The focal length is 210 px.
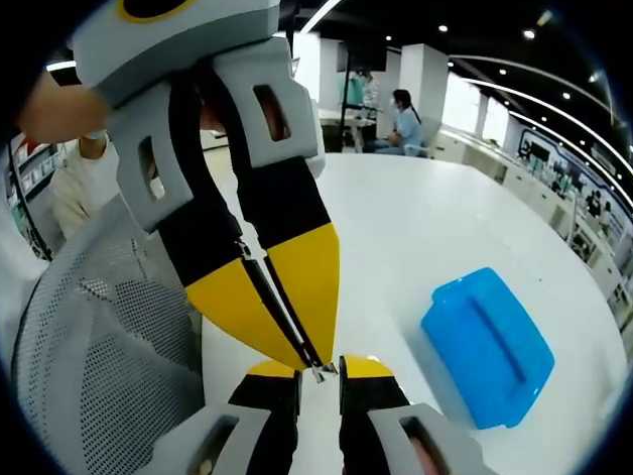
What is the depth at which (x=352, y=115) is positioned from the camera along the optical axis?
2.04 meters

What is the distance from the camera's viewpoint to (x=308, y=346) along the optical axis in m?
0.06

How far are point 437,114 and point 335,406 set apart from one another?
4.36 meters

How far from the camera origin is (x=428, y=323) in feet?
0.63

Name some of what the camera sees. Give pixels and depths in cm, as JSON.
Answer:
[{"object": "blue container", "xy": [488, 342], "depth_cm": 17.4}]

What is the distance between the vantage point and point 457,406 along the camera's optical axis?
4.88 inches

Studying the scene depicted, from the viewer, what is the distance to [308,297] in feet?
0.20

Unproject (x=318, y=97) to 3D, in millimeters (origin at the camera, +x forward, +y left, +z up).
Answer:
(3795, -22, 2958)

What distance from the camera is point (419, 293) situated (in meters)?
0.24

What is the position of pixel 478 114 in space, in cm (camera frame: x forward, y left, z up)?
(365.5, -417.2, 330.9)

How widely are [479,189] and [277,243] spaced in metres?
0.83

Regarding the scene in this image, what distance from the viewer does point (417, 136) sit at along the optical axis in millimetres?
1769

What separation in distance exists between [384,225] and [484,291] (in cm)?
20.4

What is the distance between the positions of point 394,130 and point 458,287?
2.12m

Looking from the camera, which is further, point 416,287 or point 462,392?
point 416,287

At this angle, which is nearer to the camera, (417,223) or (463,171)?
(417,223)

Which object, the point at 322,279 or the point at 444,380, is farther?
the point at 444,380

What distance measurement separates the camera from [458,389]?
13.8 centimetres
